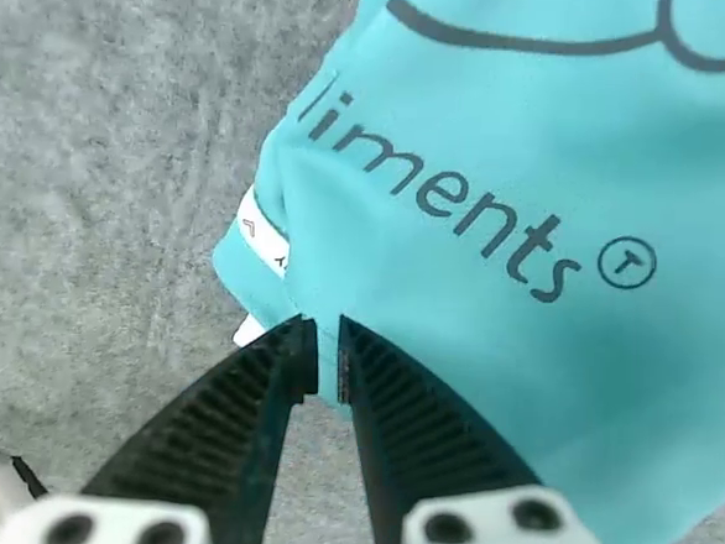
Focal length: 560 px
So which is further, the spot at column 616, row 85 or the spot at column 420, row 491? Reply in plain English.
Given the spot at column 616, row 85 and the spot at column 420, row 491, the farther one from the lens is the spot at column 616, row 85.
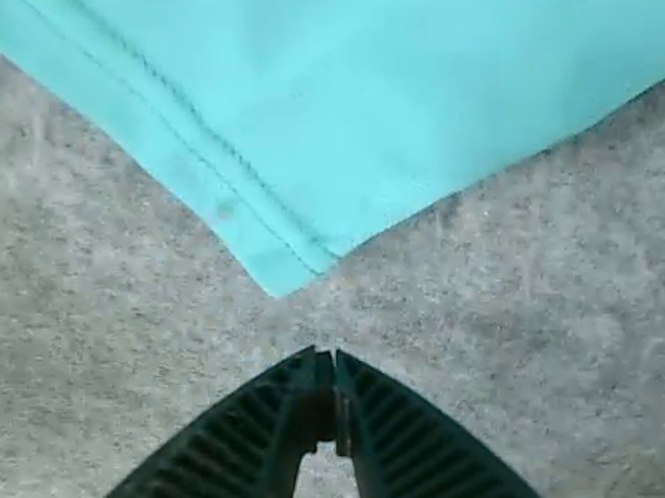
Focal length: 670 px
So which is further, the spot at column 323, row 91 or the spot at column 177, row 357? Reply in plain English.
Given the spot at column 323, row 91 and the spot at column 177, row 357, the farther one from the lens is the spot at column 177, row 357.
